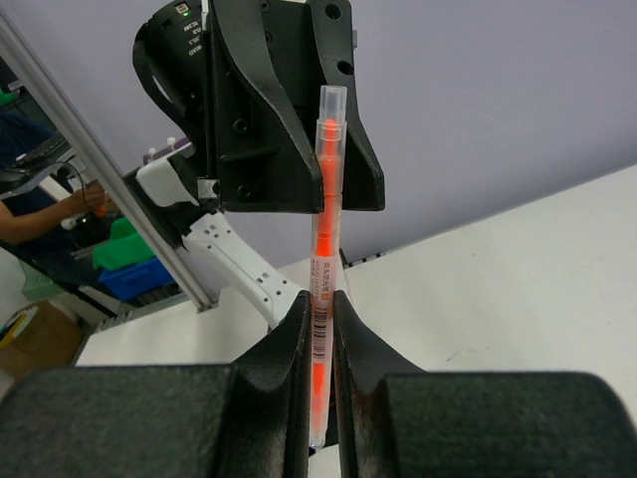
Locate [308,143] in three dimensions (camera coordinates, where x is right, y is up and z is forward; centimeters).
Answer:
(-0.6, 3.5, 13.7)

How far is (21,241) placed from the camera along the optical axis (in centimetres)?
139.0

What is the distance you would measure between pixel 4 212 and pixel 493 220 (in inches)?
61.50

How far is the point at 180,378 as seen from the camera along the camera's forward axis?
0.110ft

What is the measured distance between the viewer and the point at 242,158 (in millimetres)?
169

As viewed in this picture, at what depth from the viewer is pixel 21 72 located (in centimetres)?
55.2

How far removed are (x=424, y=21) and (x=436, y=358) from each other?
0.50 metres

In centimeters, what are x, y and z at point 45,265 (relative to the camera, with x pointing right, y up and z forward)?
(-114.2, -8.2, 157.1)

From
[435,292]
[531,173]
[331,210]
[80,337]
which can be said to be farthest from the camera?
[80,337]

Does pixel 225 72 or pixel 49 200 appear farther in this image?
pixel 49 200

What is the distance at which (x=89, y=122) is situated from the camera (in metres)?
0.62

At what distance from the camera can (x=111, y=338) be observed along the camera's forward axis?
0.84m

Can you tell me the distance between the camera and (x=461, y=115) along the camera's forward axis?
67.4 cm

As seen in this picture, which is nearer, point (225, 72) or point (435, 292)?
point (225, 72)

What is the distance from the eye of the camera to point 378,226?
791 millimetres

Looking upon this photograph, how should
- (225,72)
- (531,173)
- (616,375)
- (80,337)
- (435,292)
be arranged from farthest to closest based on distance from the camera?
(80,337) → (531,173) → (435,292) → (616,375) → (225,72)

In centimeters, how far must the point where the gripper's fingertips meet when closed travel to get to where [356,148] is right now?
6.2

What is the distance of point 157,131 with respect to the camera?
2.101 ft

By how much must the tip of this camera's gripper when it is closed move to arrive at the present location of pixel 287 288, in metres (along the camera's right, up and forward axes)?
(-0.049, -0.037, 0.351)

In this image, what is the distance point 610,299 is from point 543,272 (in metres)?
0.10

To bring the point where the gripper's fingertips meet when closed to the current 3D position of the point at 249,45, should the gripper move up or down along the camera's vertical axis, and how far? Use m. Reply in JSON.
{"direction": "up", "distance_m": 0.098}

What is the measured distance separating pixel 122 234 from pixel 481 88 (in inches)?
35.25

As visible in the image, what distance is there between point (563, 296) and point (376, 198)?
51.6cm

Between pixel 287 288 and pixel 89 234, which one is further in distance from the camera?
pixel 89 234

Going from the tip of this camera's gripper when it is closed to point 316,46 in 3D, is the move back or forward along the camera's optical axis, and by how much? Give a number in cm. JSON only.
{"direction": "forward", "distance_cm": 2.6}

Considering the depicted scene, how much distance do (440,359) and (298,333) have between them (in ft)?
1.64

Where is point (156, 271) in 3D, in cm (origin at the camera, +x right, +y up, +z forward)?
(-43.2, -6.7, 99.3)
